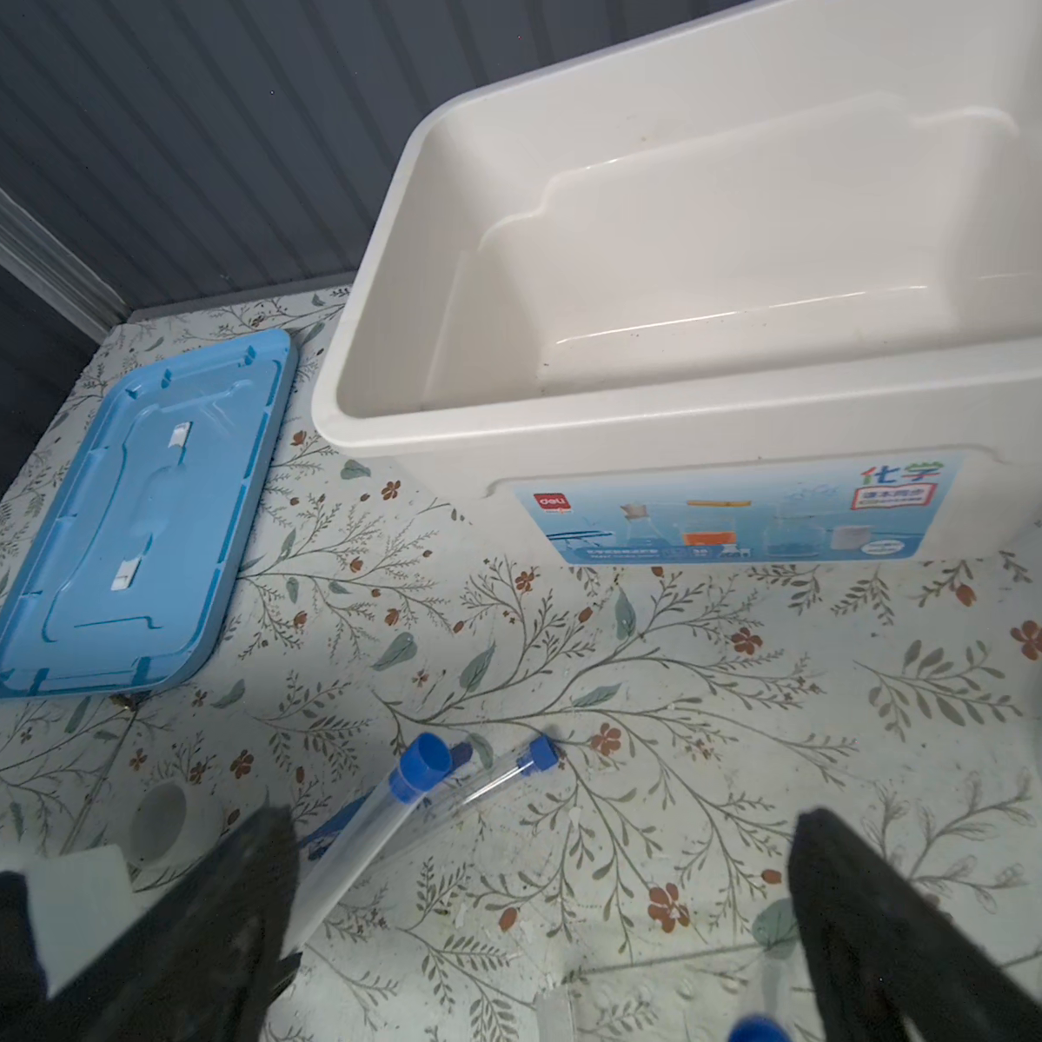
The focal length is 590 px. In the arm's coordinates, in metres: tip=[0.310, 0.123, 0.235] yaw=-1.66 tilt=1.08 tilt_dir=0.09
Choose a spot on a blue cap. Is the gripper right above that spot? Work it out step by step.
Blue cap: pixel (427, 762)
Going straight down, the gripper lands at: (687, 892)
Offset right in the image ≈ -0.069 m
Offset up in the image ≈ 0.033 m
Image right, in the arm's axes = (cos(yaw), sin(yaw)) = (cos(-1.66), sin(-1.66)) = (-0.089, -0.996)
Image up, in the arm's axes = (-sin(yaw), cos(yaw)) = (0.996, -0.089)
Move = offset right × image right + offset up × image up = -0.069 × (-0.089, -0.996) + 0.033 × (0.996, -0.089) = (0.039, 0.066) m
Target = tip + move = (0.310, 0.123) + (0.039, 0.066) = (0.349, 0.189) m
Length of the move = √(0.039² + 0.066²) = 0.077 m
Lined up (within 0.02 m)? 0.077 ≥ 0.02, so no
